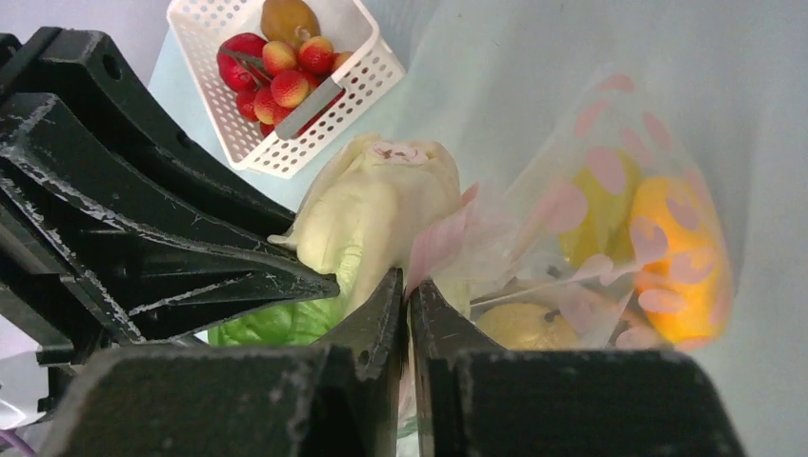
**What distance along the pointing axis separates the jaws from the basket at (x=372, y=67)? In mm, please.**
309

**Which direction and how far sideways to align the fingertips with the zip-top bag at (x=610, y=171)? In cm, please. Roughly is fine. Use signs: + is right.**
+17

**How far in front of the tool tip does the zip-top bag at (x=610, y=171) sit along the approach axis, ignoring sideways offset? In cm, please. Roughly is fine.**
17

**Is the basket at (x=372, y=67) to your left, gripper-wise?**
Yes.

